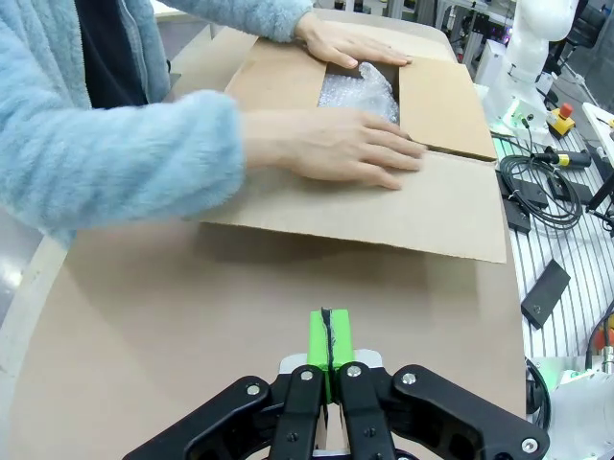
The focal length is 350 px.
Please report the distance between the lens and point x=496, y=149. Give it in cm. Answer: 76.6 centimetres
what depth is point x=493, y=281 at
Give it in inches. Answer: 15.6 inches
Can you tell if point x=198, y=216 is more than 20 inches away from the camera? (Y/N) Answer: N
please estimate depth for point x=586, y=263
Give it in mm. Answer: 580 millimetres
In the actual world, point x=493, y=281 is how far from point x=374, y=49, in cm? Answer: 38.1 centimetres
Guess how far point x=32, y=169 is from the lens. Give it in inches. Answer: 8.6 inches
